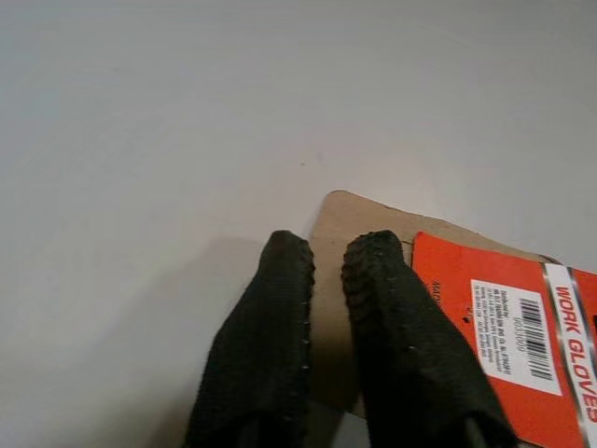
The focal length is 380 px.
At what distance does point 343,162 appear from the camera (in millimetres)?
152

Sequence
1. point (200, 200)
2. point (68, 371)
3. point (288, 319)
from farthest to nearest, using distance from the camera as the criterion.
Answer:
point (200, 200) → point (68, 371) → point (288, 319)

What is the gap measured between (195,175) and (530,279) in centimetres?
11.9

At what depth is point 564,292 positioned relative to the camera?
12.0cm

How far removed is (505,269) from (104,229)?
13.1cm

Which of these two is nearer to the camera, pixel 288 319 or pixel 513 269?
pixel 288 319

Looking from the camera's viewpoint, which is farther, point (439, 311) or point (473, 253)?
point (473, 253)

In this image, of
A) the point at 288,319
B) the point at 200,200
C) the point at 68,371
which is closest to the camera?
the point at 288,319

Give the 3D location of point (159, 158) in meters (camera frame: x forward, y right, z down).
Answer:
(0.141, -0.052, -0.024)

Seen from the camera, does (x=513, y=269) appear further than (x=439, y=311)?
Yes

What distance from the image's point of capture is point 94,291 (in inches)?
4.31

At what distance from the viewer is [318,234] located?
0.421ft

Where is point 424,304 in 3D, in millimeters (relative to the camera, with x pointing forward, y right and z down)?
(72, 24, 16)

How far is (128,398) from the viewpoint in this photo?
0.309ft

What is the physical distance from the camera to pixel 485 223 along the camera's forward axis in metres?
0.141

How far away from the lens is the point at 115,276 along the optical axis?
0.113 metres

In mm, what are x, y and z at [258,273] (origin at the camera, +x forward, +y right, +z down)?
(80, -9, 11)

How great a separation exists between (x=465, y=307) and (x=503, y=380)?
0.067ft

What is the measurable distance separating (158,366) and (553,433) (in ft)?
0.329

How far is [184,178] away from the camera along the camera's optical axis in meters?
0.137

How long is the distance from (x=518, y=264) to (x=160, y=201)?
122 mm

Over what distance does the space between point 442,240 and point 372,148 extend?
0.050 metres

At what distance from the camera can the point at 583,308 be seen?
11.6cm
